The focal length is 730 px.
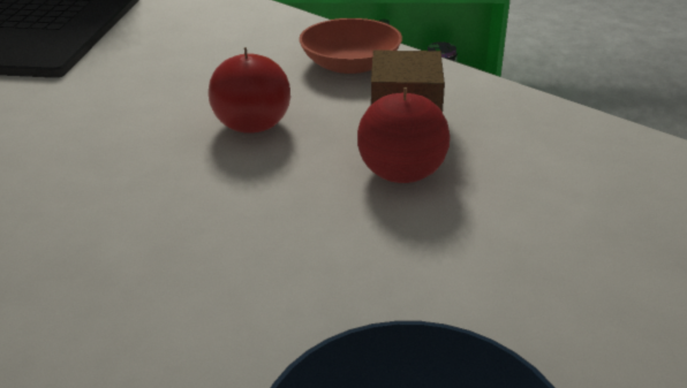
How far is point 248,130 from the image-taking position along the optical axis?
2.155 ft

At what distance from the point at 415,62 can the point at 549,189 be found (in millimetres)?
166

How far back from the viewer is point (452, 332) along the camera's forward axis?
41.6cm

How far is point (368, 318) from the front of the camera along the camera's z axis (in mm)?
478

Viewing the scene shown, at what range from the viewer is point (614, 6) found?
8.915 ft

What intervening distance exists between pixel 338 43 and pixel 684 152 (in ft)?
1.257

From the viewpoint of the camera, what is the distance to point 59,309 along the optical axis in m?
0.490

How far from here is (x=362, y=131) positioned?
58.2 centimetres

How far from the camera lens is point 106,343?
0.463 m

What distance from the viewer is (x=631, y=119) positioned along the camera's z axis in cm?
200.9

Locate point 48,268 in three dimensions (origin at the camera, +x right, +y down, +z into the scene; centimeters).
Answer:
(-21.0, 5.4, 52.4)

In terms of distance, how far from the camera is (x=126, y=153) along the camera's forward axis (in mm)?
651

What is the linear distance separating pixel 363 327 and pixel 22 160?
1.262ft

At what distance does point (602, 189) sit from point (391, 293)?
21.8cm

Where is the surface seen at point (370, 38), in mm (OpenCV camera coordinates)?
(31, -176, 822)

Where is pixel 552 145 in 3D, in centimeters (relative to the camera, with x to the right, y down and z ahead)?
(18.9, -4.4, 65.4)

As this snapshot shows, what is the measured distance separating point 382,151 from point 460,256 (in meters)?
0.104
